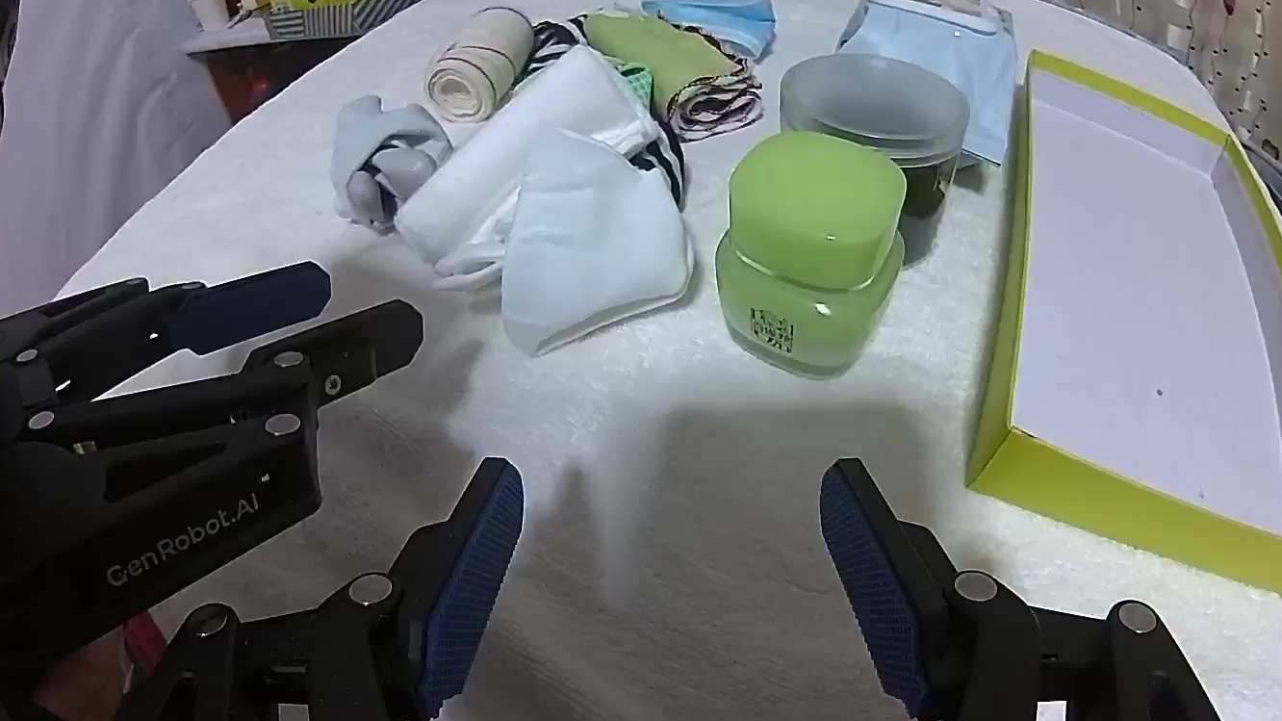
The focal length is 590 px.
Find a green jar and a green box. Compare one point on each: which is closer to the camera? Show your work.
Green jar: at (811, 250), depth ≈ 14.7 cm
Green box: at (1138, 289), depth ≈ 19.3 cm
Comparison: 14.7 < 19.3
Closer to the camera: green jar
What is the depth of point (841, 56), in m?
0.210
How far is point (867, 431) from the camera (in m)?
0.168
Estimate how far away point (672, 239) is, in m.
0.182
